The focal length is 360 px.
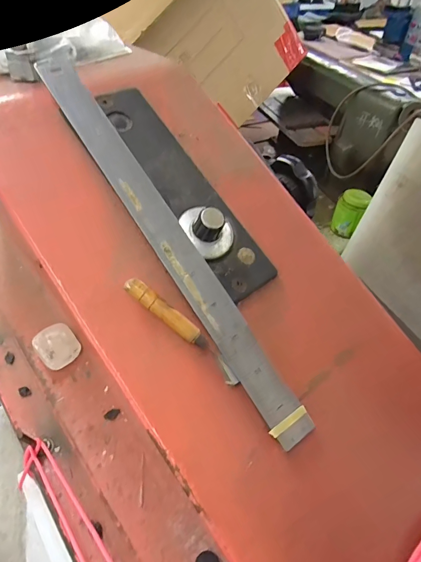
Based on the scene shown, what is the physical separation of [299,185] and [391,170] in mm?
495

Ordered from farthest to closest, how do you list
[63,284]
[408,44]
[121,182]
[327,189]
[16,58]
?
[408,44] → [327,189] → [16,58] → [121,182] → [63,284]

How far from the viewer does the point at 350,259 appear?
0.831 meters

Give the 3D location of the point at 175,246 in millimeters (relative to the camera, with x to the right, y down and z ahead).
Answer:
(-24, -24, 244)

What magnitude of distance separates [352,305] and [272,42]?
1126mm

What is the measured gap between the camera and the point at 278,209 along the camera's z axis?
0.297 metres

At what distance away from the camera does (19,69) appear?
286 millimetres

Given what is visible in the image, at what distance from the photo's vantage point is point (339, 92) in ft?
3.685

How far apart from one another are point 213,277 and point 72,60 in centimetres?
25.1

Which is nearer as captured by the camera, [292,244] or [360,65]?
[292,244]

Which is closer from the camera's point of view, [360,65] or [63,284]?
[63,284]

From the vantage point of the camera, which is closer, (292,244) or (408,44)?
(292,244)

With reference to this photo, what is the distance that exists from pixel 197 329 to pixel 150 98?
208 mm

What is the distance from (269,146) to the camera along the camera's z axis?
1519 mm

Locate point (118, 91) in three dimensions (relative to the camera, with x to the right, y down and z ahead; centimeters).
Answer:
(-7.7, -15.7, 29.5)

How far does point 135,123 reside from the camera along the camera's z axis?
286 mm

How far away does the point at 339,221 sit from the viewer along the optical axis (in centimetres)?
109.2

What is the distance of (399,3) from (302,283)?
2.608 metres

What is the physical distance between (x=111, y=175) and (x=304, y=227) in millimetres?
160

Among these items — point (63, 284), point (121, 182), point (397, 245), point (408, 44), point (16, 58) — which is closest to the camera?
point (63, 284)

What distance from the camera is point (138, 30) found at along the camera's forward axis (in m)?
0.943

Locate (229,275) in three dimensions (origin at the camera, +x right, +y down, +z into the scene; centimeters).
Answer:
(1.4, -0.4, 25.4)

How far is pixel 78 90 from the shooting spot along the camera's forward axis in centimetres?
27.1
